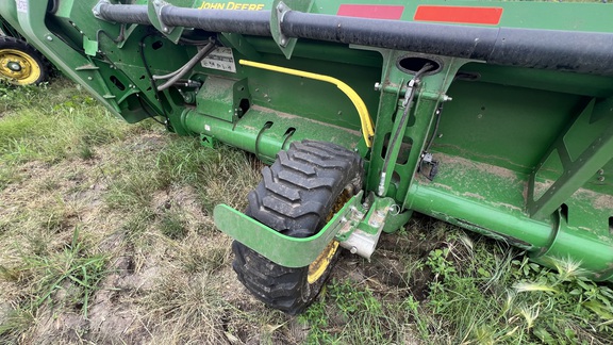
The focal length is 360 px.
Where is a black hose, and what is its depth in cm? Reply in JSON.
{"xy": [402, 122], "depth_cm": 116.3}
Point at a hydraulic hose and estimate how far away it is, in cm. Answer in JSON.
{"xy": [186, 66], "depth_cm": 174.8}
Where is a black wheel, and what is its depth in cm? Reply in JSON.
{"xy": [298, 215], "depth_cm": 110.6}
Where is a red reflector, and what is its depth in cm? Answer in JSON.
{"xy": [459, 14], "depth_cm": 119.4}
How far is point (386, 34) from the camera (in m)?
1.07
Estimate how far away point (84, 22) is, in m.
1.60
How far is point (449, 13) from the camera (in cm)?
120.2
